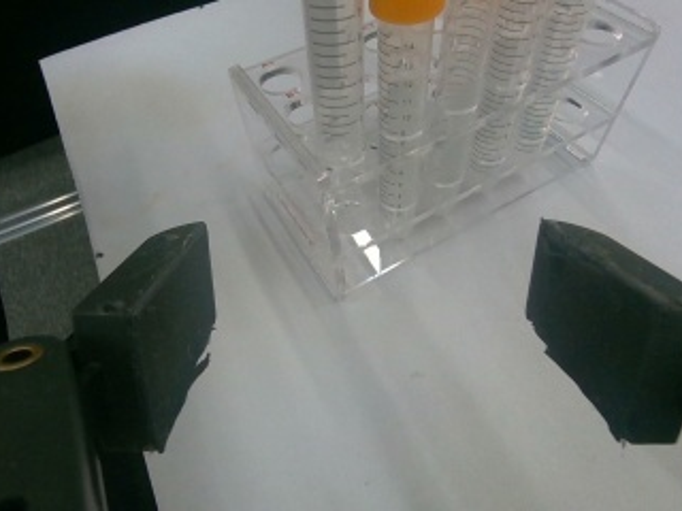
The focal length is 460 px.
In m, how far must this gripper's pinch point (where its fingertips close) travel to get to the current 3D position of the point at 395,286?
0.094

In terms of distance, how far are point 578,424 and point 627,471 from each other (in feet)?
0.065

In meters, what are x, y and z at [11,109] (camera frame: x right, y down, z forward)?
(-0.834, -0.370, 1.159)

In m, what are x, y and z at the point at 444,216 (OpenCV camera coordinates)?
(0.050, -0.019, 0.224)

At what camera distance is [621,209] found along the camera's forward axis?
0.726ft

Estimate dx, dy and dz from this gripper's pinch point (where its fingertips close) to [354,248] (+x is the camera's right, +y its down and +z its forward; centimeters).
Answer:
(-0.3, -0.9, 7.3)

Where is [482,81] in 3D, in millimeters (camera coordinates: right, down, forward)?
(50, -62, 165)

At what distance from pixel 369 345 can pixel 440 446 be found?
46 mm

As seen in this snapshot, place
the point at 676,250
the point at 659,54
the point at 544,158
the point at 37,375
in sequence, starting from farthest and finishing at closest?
the point at 659,54 → the point at 544,158 → the point at 676,250 → the point at 37,375

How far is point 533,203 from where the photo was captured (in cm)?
22.7

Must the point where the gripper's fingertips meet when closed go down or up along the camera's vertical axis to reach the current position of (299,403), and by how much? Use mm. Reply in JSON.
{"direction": "down", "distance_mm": 51}

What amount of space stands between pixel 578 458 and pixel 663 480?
0.088 feet

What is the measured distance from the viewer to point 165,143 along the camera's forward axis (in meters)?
0.271

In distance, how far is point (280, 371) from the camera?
0.187 meters

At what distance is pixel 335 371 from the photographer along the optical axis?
18.5 cm

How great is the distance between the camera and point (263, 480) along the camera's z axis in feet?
0.538

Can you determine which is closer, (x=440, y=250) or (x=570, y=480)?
(x=570, y=480)

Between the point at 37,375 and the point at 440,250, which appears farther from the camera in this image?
the point at 440,250

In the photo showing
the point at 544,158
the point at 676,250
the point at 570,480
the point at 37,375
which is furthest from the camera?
the point at 544,158

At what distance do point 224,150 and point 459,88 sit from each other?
0.149 metres

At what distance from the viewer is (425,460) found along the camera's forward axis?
0.538 feet

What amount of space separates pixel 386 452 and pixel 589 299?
10.8cm

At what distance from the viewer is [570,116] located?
0.715 feet

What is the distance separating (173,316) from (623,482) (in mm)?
159

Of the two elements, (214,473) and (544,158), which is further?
(544,158)

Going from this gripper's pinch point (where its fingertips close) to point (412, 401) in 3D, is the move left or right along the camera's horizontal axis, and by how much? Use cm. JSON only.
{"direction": "right", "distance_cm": 1.9}

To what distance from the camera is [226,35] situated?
33.0 centimetres
